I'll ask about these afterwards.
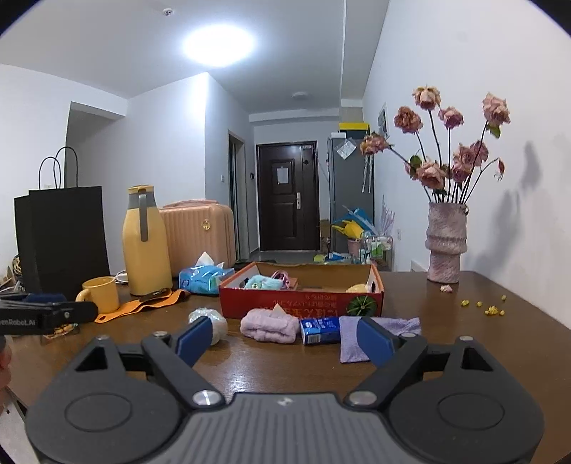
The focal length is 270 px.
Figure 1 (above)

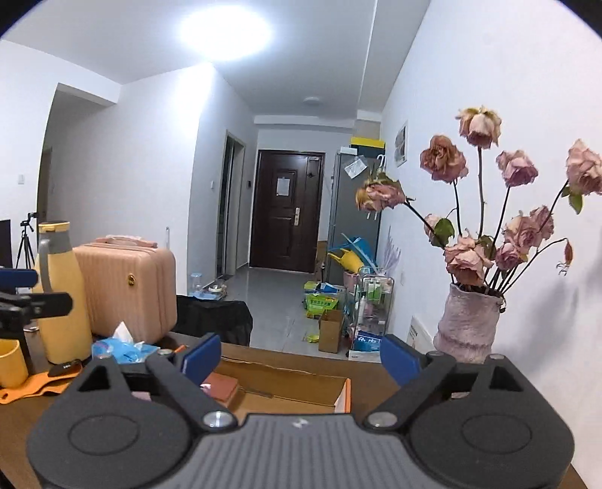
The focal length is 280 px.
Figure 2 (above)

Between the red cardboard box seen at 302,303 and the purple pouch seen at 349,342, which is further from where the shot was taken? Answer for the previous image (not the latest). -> The red cardboard box
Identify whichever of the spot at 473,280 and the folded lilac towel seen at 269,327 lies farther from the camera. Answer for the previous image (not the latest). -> The spot at 473,280
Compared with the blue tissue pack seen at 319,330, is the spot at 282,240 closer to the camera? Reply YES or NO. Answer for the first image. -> NO
